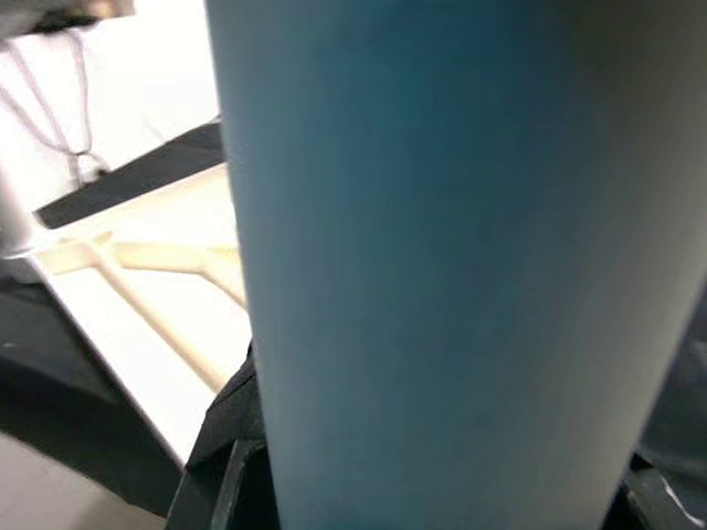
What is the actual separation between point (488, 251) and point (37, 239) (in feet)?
1.818

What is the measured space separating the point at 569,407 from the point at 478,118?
38 mm

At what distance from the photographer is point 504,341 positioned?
5.2 centimetres

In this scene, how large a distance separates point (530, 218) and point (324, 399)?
0.116 feet

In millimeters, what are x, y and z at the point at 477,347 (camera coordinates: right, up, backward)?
(14, -10, -53)

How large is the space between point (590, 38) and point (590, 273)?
0.025 meters

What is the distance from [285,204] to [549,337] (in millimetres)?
35

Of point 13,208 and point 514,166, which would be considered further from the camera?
point 13,208

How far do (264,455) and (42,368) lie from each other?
0.375m

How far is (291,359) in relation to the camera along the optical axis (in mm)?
62

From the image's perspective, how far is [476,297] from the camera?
5.1 cm

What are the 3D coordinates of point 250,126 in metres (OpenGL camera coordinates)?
(-0.013, 0.016, -0.054)

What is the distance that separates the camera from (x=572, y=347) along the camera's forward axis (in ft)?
0.175

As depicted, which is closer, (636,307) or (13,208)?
(636,307)

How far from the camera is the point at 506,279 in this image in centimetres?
5.0

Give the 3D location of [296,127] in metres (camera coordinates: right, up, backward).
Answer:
(-0.007, 0.015, -0.050)

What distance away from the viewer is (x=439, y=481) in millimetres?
61

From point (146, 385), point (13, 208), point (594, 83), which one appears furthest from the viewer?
point (13, 208)

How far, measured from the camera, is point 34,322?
402 millimetres

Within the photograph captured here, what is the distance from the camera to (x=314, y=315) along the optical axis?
5.7 cm

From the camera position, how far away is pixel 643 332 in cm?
5.7

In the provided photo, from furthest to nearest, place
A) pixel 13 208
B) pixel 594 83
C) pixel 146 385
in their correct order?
pixel 13 208 > pixel 146 385 > pixel 594 83

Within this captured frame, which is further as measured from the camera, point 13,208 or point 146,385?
point 13,208
